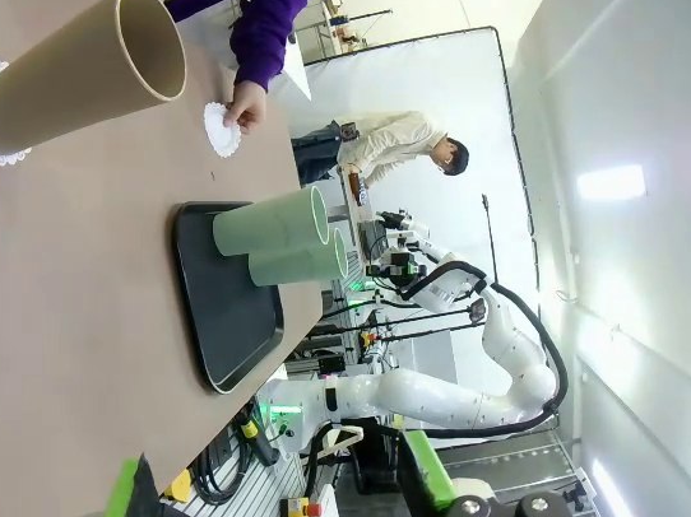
Do you know how wide the green cup at pixel (291, 220) is (inches)?
=> To grasp the green cup at pixel (291, 220), the gripper must open about 2.8 inches.
Tell which is farther away: the cardboard tube at pixel (112, 63) or the tray at pixel (233, 316).
=> Of the two, the cardboard tube at pixel (112, 63) and the tray at pixel (233, 316), the farther is the tray.
how long is the green cup at pixel (291, 220) actually, not in the image
[inches]
=> Measured along its longest side, the green cup at pixel (291, 220) is about 6.5 inches.
Tell me the distance from the viewpoint to the green cup at pixel (291, 220). [inches]
=> The camera's distance to the green cup at pixel (291, 220) comes out to 24.5 inches.
